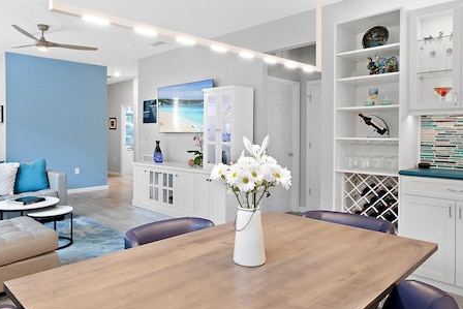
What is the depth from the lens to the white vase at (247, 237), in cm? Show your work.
Edges: (252, 209), (249, 267)
Actual size parallel to the image plane: about 23.3 cm
Apparent size = sqrt((252 - 249)^2 + (267 - 209)^2) = 58 px
Focal length: about 360 px
Depth = focal length * actual size / apparent size = 360 * 23.3 / 58 = 144.6 cm
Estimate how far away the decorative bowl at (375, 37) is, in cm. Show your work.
Edges: (362, 37), (389, 37)
Actual size parallel to the image plane: about 25.8 cm
Apparent size = 389 - 362 = 27 px
Depth = focal length * actual size / apparent size = 360 * 25.8 / 27 = 344.0 cm
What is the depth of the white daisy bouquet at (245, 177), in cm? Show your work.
Edges: (209, 179), (269, 142)
Actual size parallel to the image plane: about 28.6 cm
Apparent size = sqrt((269 - 209)^2 + (179 - 142)^2) = 70 px
Depth = focal length * actual size / apparent size = 360 * 28.6 / 70 = 147.1 cm
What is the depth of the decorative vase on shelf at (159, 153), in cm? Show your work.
Edges: (158, 140), (158, 163)
Actual size parallel to the image plane: about 38.5 cm
Apparent size = 163 - 140 = 23 px
Depth = focal length * actual size / apparent size = 360 * 38.5 / 23 = 602.6 cm
